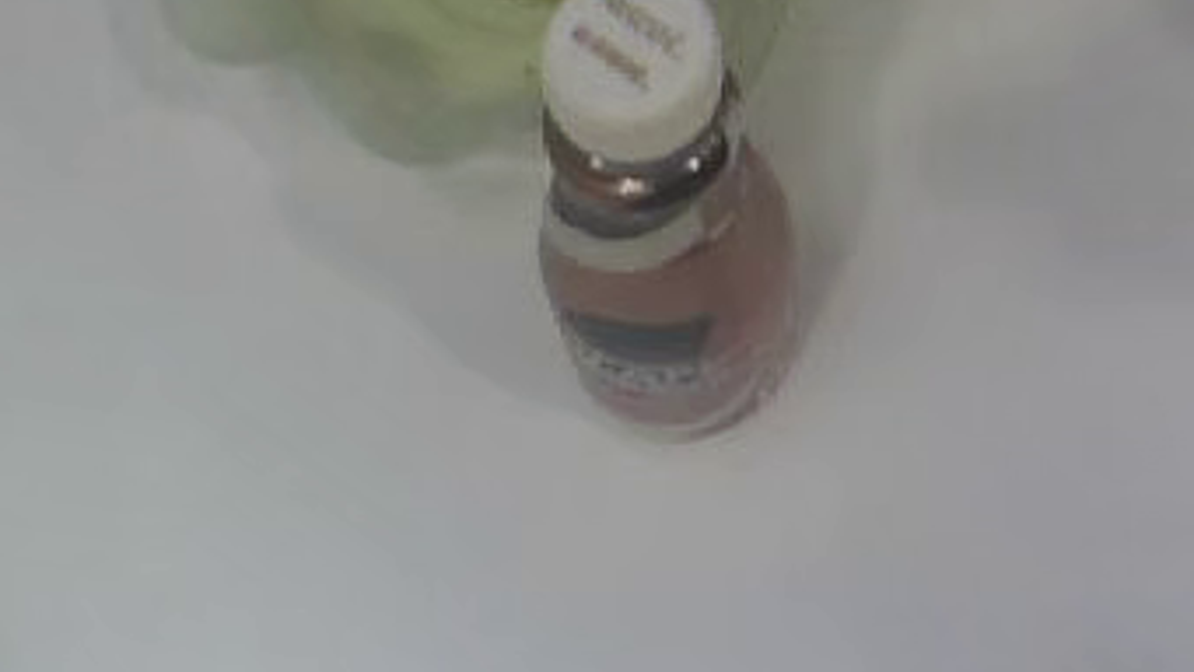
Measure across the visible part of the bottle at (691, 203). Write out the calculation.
Real size ≈ 5.1 cm
Edge pixels: (547, 203), (782, 203)
Size in pixels = 782 - 547 = 235 px
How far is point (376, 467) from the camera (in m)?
0.467
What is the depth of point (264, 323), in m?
0.486
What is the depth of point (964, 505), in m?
0.430
